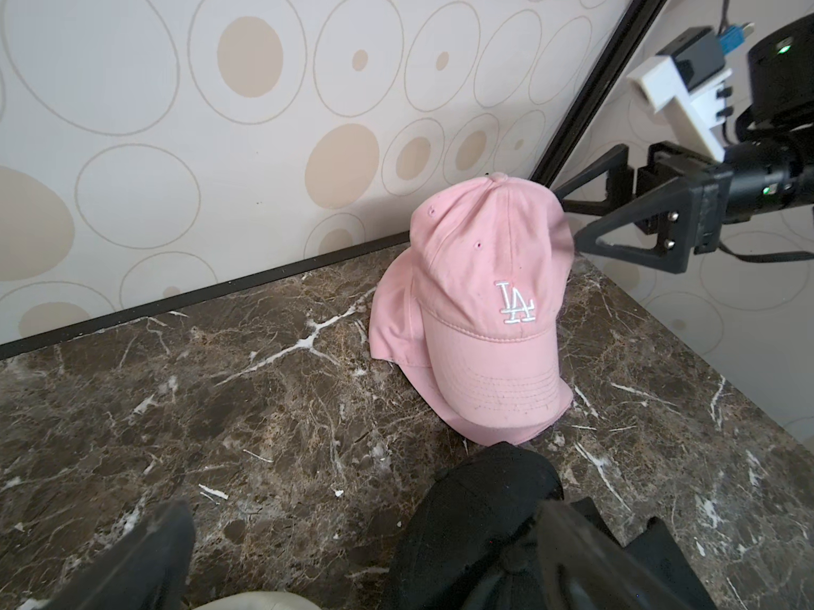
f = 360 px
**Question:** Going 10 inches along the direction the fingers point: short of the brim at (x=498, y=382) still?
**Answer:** nope

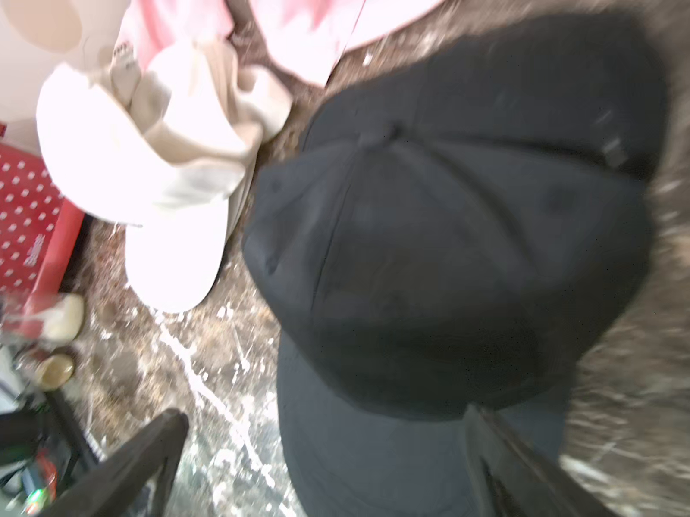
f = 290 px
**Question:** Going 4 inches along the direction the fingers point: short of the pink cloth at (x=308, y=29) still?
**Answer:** yep

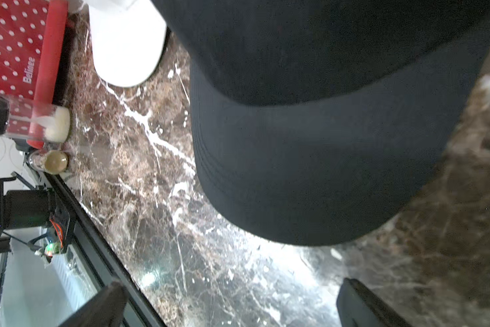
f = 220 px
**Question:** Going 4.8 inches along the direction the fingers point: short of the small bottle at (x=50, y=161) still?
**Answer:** yep

